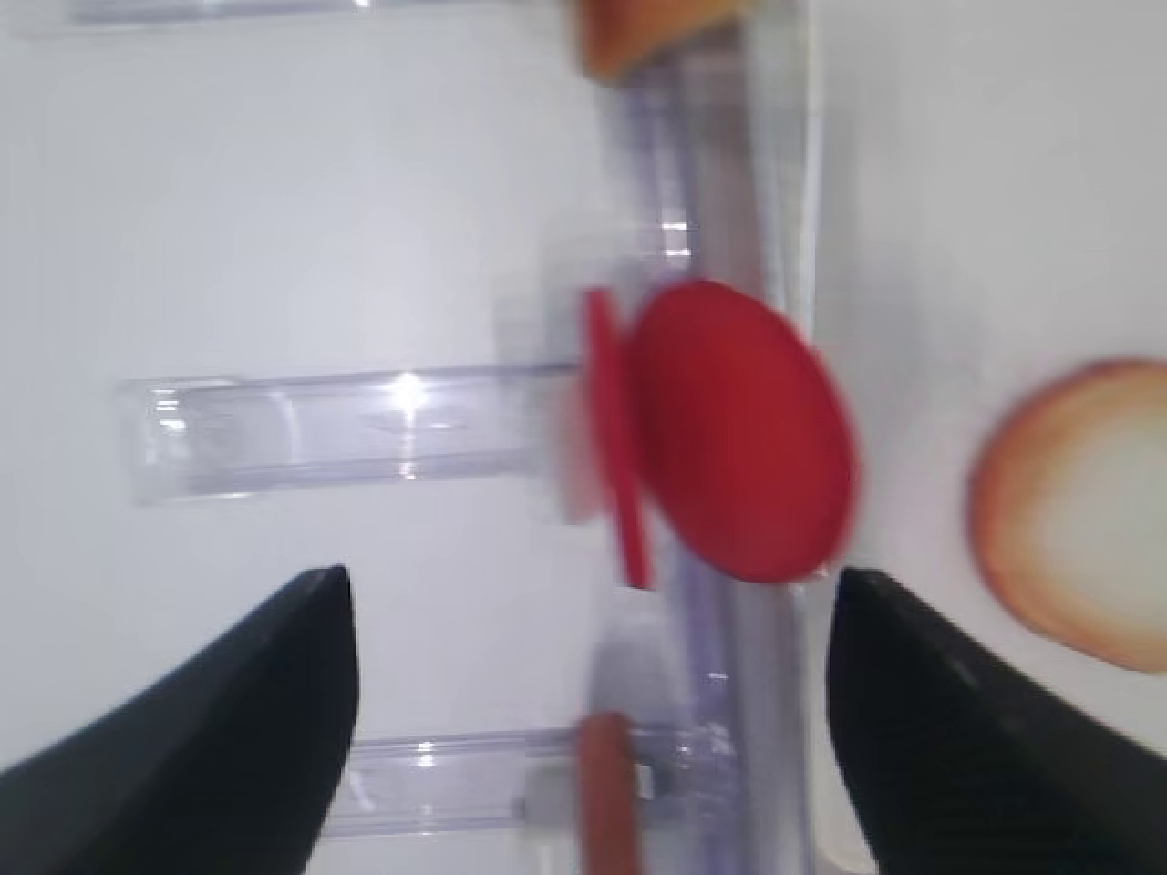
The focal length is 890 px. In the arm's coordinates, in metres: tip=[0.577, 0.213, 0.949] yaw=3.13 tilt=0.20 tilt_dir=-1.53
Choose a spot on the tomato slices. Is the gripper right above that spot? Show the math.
Tomato slices: pixel (737, 456)
Going straight down, the gripper lands at: (589, 445)
Error right in the picture ~ 0.035 m
Error up in the picture ~ -0.002 m
Picture right, in the arm's axes = (cos(yaw), sin(yaw)) = (cos(3.13), sin(3.13)) = (-1.000, 0.012)
Picture up, in the arm's axes = (-sin(yaw), cos(yaw)) = (-0.012, -1.000)
Move = error right * picture right + error up * picture up = 0.035 * (-1.000, 0.012) + (-0.002) * (-0.012, -1.000) = (-0.035, 0.002) m
Target = tip + move = (0.577, 0.213) + (-0.035, 0.002) = (0.542, 0.215) m
Length of the move = sqrt((-0.035)**2 + 0.002**2) = 0.035 m
Lined up (within 0.02 m)? 0.035 >= 0.02, so no
